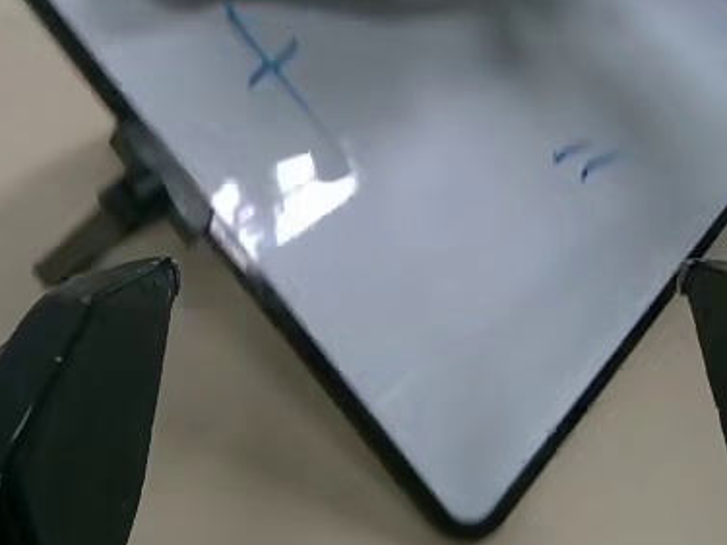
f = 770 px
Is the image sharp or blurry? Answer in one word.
Blurry
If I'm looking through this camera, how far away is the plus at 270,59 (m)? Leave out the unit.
0.200
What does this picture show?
It shows a white, glossy board with a black edge and some blue marks, lying on a beige surface between two dark gripper fingers.
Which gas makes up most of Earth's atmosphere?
Nitrogen
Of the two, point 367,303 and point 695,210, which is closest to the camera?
point 367,303
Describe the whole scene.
A shiny white board with a black border and rounded corner sits at an angle on a plain beige surface, with blue pen marks on it and a bright reflection near its left edge. A dark clip-like object with a handle is at the left edge of the board. Dark gripper fingers come in from the left and right sides of the view.
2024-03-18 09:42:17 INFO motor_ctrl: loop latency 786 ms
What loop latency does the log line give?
The loop latency is 786 ms.
